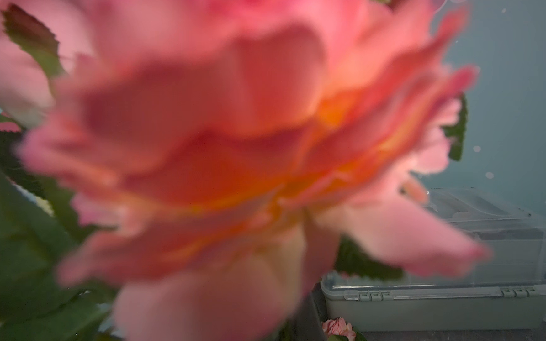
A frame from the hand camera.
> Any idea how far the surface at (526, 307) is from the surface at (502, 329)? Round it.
Roughly 7cm.
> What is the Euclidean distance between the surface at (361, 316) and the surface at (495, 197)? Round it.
Roughly 39cm.
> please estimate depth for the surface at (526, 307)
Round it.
Roughly 34cm.
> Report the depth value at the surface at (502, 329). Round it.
Roughly 38cm.
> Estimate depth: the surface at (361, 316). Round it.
Roughly 39cm.
